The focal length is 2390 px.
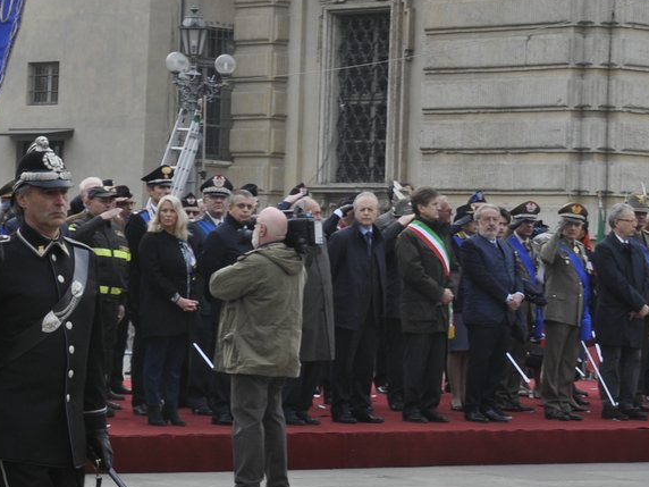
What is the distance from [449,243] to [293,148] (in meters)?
12.5

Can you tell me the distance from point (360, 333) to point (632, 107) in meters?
10.1

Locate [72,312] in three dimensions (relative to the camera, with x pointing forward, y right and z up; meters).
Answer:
(9.15, -0.97, -0.27)

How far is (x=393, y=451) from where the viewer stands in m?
19.6

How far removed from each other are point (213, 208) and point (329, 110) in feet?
43.7

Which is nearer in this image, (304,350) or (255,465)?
(255,465)

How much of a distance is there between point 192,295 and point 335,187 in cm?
1322

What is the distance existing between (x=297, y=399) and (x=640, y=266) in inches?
167

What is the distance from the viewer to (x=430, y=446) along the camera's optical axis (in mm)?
19860

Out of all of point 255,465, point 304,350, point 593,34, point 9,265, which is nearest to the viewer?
point 9,265

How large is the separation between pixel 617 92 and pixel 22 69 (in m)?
9.85

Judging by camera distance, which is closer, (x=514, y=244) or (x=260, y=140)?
(x=514, y=244)

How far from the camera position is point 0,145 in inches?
1411

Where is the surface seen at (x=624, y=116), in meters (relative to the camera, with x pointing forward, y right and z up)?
(30.08, 3.72, 1.59)

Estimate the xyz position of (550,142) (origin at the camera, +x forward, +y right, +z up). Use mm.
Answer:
(30098, 2814, 1264)

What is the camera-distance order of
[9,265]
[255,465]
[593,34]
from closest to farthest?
[9,265] < [255,465] < [593,34]

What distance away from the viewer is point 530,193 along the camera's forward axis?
30412mm

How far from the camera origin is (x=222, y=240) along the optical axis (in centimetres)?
1974

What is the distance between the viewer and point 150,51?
33.7 metres

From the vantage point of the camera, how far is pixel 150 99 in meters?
33.8

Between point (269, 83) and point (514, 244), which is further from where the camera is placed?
point (269, 83)

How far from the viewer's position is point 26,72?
35.5 m

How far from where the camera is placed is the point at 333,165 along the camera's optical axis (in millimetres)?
33640
